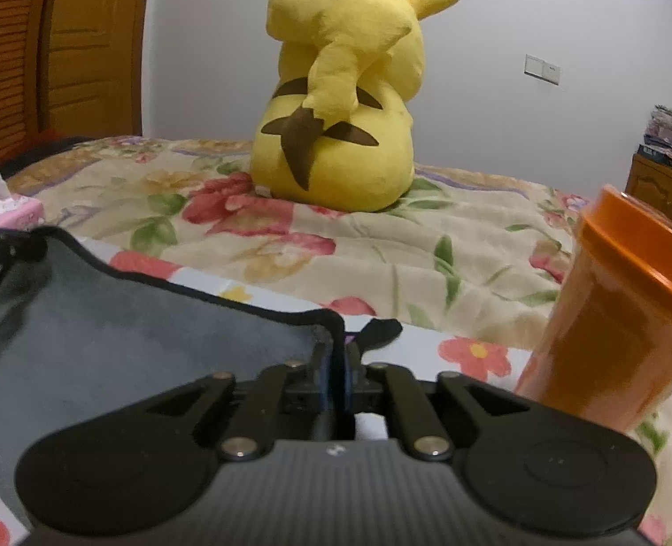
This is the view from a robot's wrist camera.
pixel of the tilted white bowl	Tilted white bowl not found.
